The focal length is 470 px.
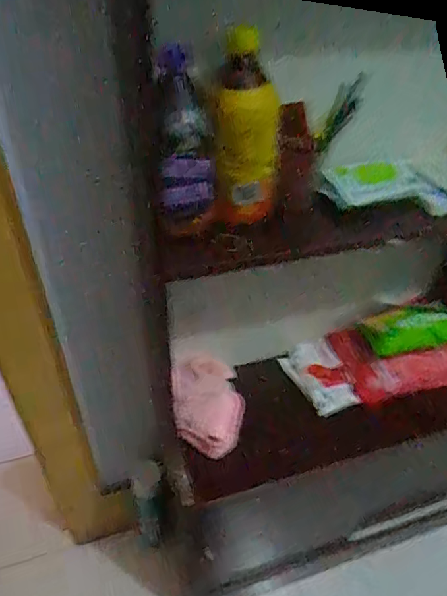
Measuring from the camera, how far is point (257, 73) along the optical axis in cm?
48.9

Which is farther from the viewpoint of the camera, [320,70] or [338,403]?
[338,403]

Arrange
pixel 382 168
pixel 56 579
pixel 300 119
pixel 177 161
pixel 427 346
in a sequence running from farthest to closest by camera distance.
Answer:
pixel 427 346, pixel 56 579, pixel 382 168, pixel 300 119, pixel 177 161

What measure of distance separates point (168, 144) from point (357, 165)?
0.927ft

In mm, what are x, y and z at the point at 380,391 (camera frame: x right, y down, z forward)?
(287, 170, 852)

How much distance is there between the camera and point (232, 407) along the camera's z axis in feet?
2.722

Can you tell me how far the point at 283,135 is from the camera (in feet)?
1.942

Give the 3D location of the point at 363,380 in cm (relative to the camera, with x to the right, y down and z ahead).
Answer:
(25.7, 15.0, 85.6)

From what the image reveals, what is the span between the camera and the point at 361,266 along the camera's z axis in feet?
2.825

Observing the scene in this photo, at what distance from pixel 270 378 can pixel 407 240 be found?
386mm

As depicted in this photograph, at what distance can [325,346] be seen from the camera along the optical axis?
953mm

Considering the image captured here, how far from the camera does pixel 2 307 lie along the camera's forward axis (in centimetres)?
55.8

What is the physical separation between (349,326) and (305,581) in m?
0.724

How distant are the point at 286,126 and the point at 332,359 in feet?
1.732

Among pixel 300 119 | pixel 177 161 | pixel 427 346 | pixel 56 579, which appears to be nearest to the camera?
pixel 177 161

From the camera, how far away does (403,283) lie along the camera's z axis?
3.003ft

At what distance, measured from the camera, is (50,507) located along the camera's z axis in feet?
2.604

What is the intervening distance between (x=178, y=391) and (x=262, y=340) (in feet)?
0.713

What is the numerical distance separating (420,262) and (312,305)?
0.729 ft

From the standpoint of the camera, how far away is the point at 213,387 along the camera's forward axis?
82.6 centimetres

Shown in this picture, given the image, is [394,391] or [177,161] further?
[394,391]

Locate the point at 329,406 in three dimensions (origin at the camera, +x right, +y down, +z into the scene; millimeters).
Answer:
(193, 197, 849)

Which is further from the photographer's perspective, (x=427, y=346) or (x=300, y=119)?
(x=427, y=346)
